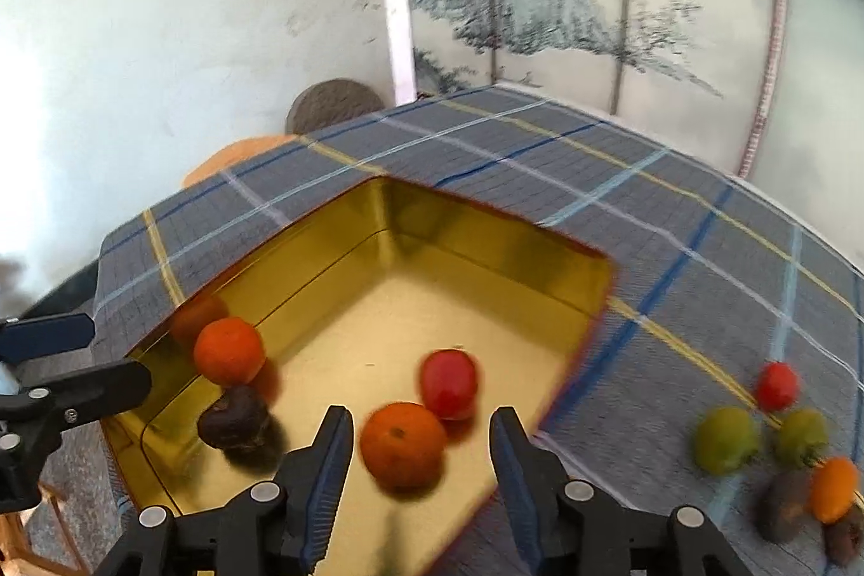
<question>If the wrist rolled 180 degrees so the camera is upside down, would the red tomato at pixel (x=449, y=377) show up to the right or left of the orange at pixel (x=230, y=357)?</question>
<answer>left</answer>
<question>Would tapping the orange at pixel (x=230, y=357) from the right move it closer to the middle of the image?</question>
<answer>no</answer>
